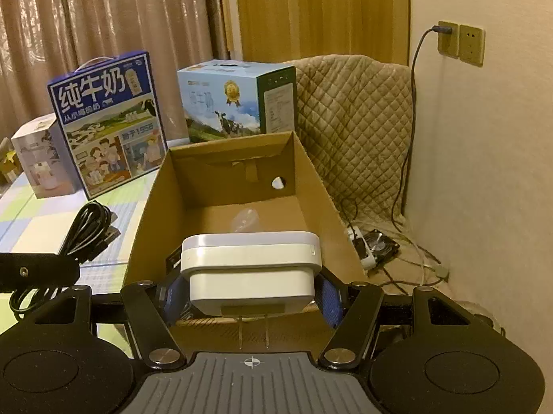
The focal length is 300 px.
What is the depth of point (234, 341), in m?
0.225
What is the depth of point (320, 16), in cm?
67.3
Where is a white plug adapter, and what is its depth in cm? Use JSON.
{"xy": [250, 265], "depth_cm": 11.3}
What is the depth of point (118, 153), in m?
0.619
